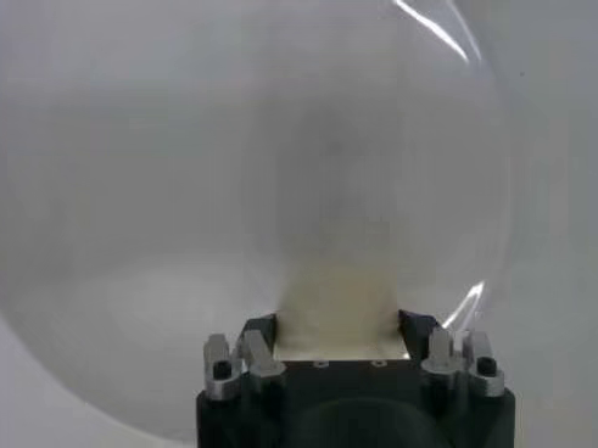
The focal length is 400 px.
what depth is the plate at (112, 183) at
9.0 inches
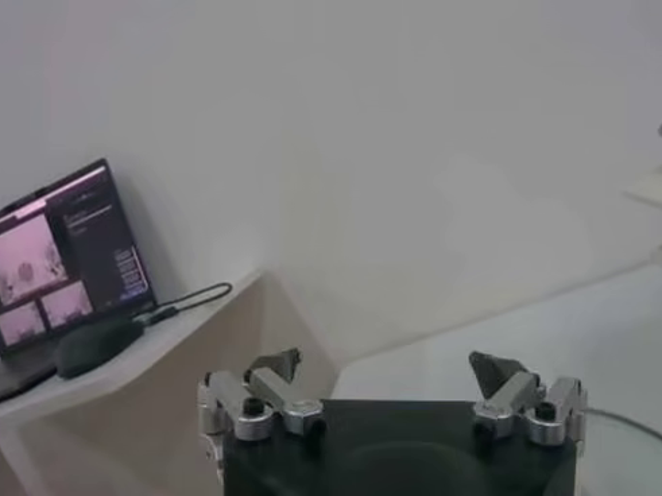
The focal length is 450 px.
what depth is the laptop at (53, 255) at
31.2 inches
